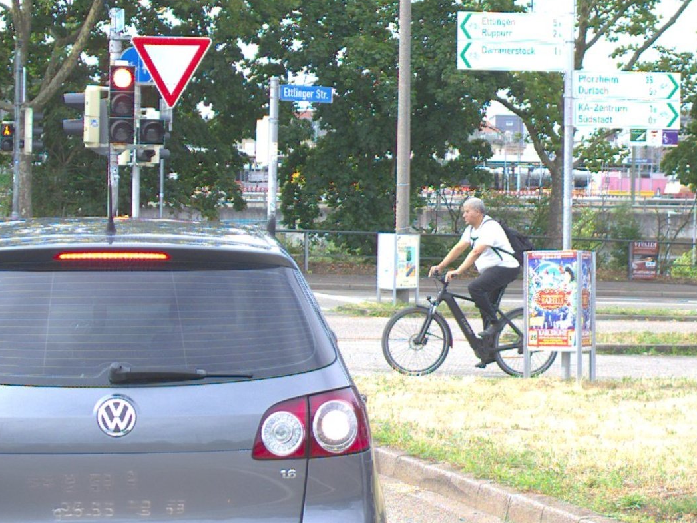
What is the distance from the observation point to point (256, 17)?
45.7 meters

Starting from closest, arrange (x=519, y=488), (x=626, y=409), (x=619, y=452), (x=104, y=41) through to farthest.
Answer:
(x=519, y=488)
(x=619, y=452)
(x=626, y=409)
(x=104, y=41)

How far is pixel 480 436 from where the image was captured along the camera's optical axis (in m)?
14.7

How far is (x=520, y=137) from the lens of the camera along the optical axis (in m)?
50.8

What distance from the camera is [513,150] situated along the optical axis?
49.2 meters

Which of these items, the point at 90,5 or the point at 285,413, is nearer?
the point at 285,413

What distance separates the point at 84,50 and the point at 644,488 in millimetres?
34975

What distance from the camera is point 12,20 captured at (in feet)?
154

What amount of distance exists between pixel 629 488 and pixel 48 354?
4.53m

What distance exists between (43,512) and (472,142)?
4139 centimetres

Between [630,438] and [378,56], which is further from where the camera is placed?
[378,56]

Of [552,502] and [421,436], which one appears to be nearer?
[552,502]

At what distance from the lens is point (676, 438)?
14999 mm

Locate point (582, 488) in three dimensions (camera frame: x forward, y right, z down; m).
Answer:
(12.03, 1.23, 1.19)

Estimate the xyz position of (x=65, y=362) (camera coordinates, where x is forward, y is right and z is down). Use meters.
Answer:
(8.12, -1.00, 0.36)

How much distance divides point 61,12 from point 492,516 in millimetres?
36371

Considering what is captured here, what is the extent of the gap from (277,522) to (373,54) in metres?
40.2

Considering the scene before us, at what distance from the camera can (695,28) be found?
4962 cm

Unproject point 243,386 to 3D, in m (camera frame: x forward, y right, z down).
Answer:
(8.06, -0.37, 0.44)

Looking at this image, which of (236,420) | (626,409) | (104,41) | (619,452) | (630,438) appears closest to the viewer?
(236,420)

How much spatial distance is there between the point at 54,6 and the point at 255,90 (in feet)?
15.0

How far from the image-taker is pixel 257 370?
8.11 meters

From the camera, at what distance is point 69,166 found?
47.2m
